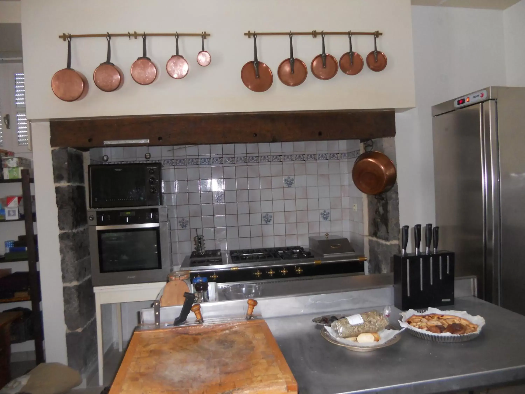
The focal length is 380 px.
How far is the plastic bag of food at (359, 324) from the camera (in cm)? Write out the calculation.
Edges: (332, 329), (388, 319)
Actual size ≈ 19.8 cm
Apparent size = √((388 − 332)² + (329 − 319)²) = 57 px
Depth = focal length × actual size / apparent size = 380 × 19.8 / 57 = 132.0 cm
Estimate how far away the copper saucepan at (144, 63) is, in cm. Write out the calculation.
Edges: (142, 36), (155, 78)
Actual size ≈ 25.2 cm
Apparent size = √((155 − 142)² + (78 − 36)²) = 44 px
Depth = focal length × actual size / apparent size = 380 × 25.2 / 44 = 217.6 cm
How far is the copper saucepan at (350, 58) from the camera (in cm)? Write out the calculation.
Edges: (351, 33), (340, 68)
Actual size ≈ 22.5 cm
Apparent size = √((351 − 340)² + (68 − 33)²) = 37 px
Depth = focal length × actual size / apparent size = 380 × 22.5 / 37 = 231.1 cm
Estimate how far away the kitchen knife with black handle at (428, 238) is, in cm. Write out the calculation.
Edges: (428, 223), (428, 253)
Actual size ≈ 12.6 cm
Apparent size = 253 − 223 = 30 px
Depth = focal length × actual size / apparent size = 380 × 12.6 / 30 = 159.6 cm
